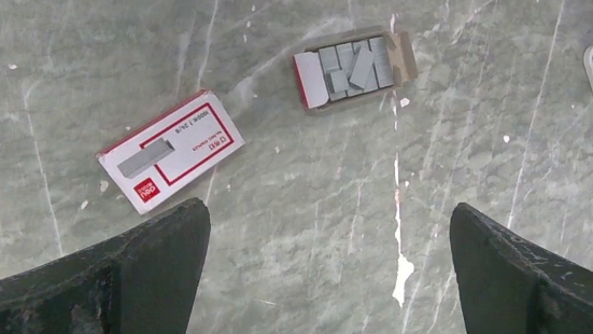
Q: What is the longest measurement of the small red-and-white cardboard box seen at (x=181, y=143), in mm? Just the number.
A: 67
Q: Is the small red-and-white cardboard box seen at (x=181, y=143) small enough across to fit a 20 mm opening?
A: no
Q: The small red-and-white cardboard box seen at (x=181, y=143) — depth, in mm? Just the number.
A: 251
